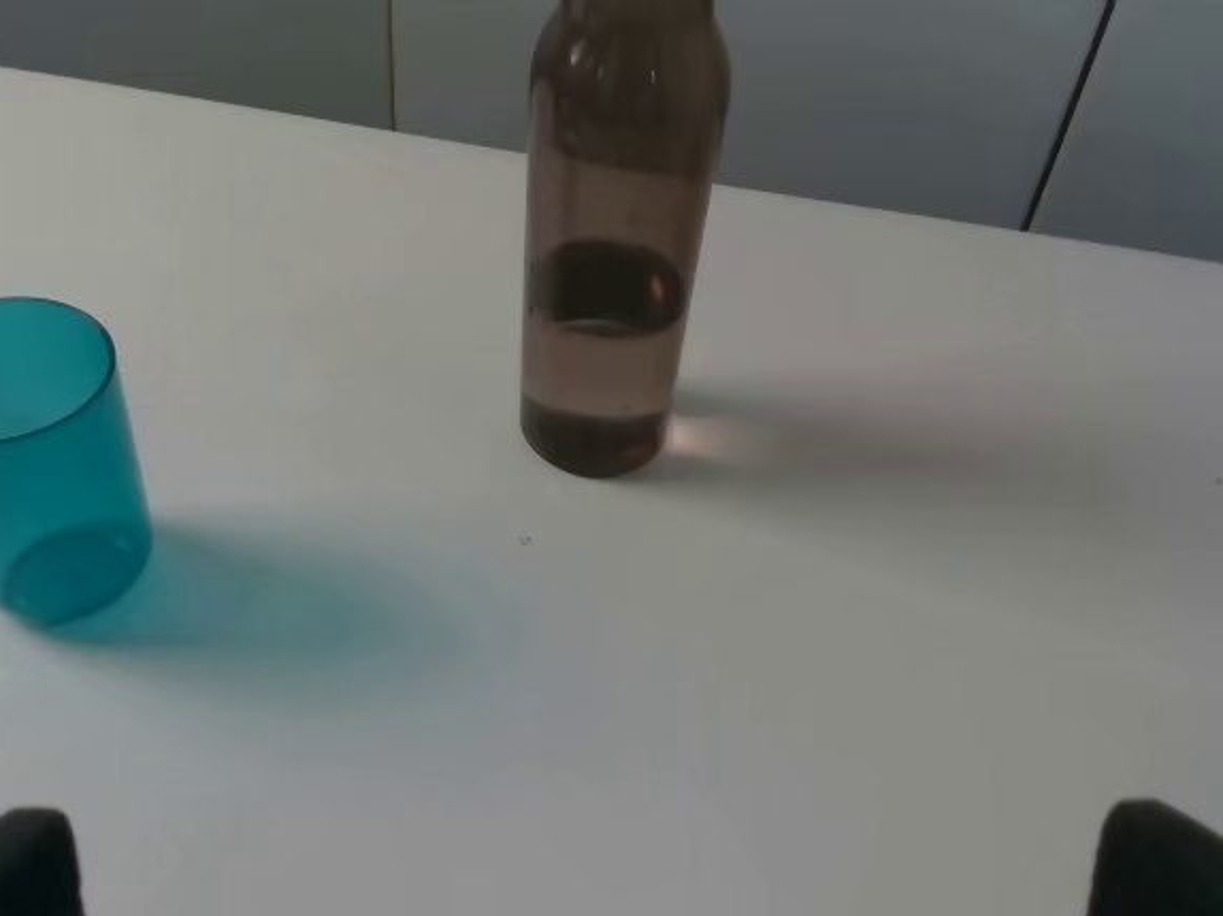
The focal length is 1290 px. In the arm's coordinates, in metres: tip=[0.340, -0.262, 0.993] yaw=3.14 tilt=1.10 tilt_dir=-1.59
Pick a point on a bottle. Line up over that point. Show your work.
Bottle: pixel (629, 73)
Going straight down, the gripper lands: below the picture
Error right in the picture ≈ 0.035 m
Error up in the picture ≈ 0.299 m
Picture right, in the arm's axes = (cos(yaw), sin(yaw)) = (cos(3.14), sin(3.14)) = (-1.000, 0.002)
Picture up, in the arm's axes = (-sin(yaw), cos(yaw)) = (-0.002, -1.000)
Move = error right · picture right + error up · picture up = 0.035 · (-1.000, 0.002) + 0.299 · (-0.002, -1.000) = (-0.036, -0.299) m
Goal = tip + move = (0.340, -0.262) + (-0.036, -0.299) = (0.304, -0.561) m
Length of the move = √((-0.036)² + (-0.299)²) = 0.301 m
Lined up already (within 0.02 m)? 0.301 ≥ 0.02, so no
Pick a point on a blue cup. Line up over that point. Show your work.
Blue cup: pixel (3, 403)
Going straight down, the gripper lands: below the picture
Error right in the picture ≈ -0.168 m
Error up in the picture ≈ 0.260 m
Picture right, in the arm's axes = (cos(yaw), sin(yaw)) = (cos(3.14), sin(3.14)) = (-1.000, 0.002)
Picture up, in the arm's axes = (-sin(yaw), cos(yaw)) = (-0.002, -1.000)
Move = error right · picture right + error up · picture up = -0.168 · (-1.000, 0.002) + 0.260 · (-0.002, -1.000) = (0.167, -0.260) m
Goal = tip + move = (0.340, -0.262) + (0.167, -0.260) = (0.507, -0.522) m
Length of the move = √(0.167² + (-0.260)²) = 0.309 m
Lined up already (within 0.02 m)? 0.309 ≥ 0.02, so no
